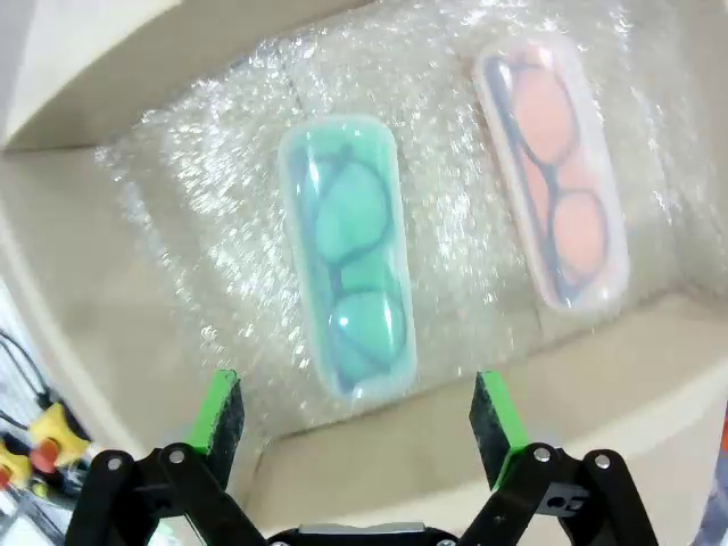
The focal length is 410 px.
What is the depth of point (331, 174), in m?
0.209
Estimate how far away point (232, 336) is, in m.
0.265
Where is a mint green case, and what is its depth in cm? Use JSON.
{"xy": [347, 266], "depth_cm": 22.0}
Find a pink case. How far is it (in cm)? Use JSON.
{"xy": [553, 188], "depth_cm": 20.4}
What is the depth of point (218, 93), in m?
0.213
